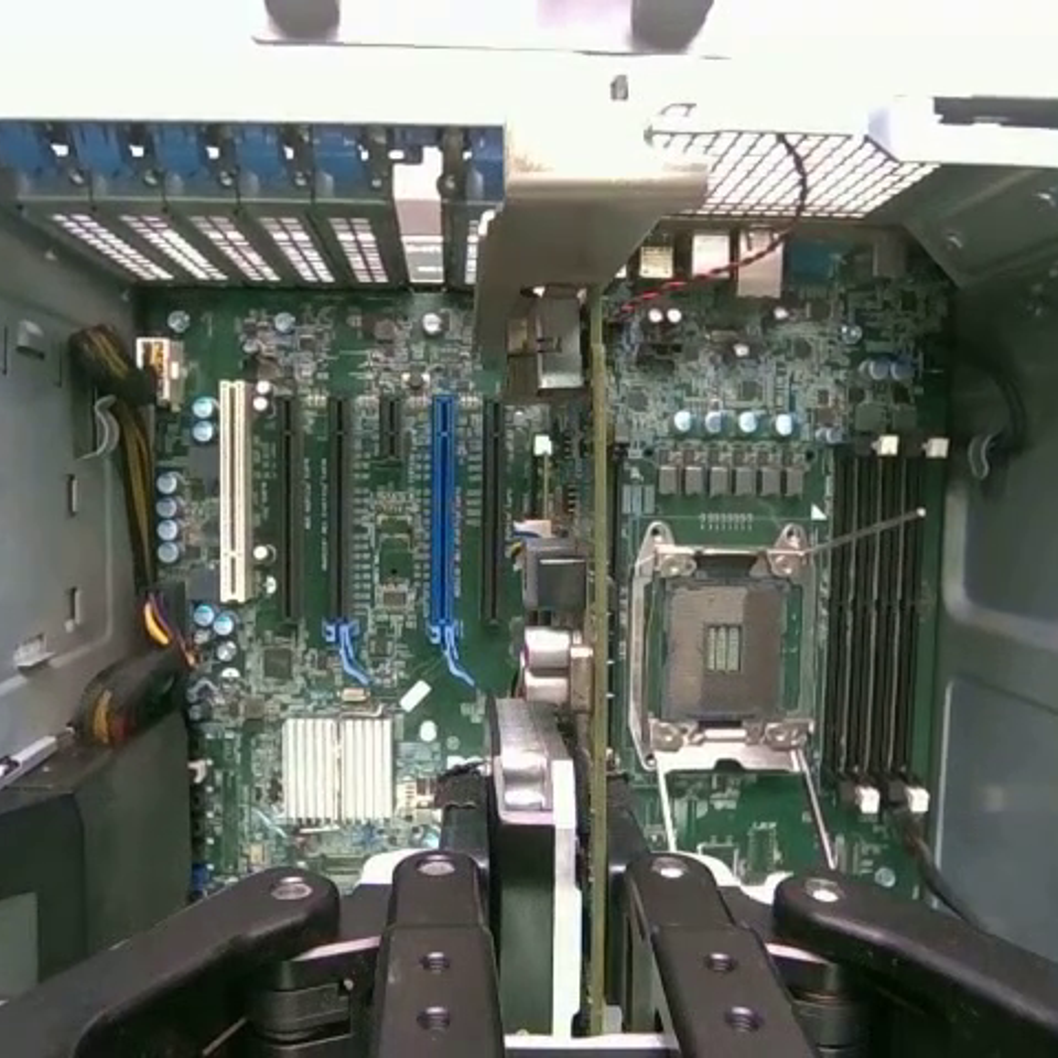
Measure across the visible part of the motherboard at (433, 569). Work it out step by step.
Actual size ≈ 31.9 cm
Edges: (159, 571), (934, 567)
Size in pixels = √((934 - 159)² + (571 - 567)²) = 775 px
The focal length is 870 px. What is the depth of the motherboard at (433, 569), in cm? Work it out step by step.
Distance = focal length × actual size / size in pixels = 870 × 31.9 / 775 = 35.8 cm
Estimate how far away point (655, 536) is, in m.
0.354
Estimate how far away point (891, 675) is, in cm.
36.1
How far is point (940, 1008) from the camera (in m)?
0.086
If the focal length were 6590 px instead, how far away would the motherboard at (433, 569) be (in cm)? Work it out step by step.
Distance = focal length × actual size / size in pixels = 6590 × 31.9 / 775 = 271.3 cm
